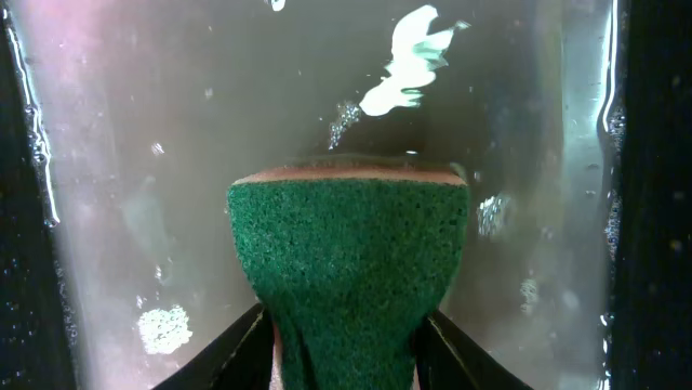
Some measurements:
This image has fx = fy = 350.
<question>In 3D, how far are the fingertips from the green sponge at (349, 243)? Spell it out.</question>
<answer>Three centimetres</answer>
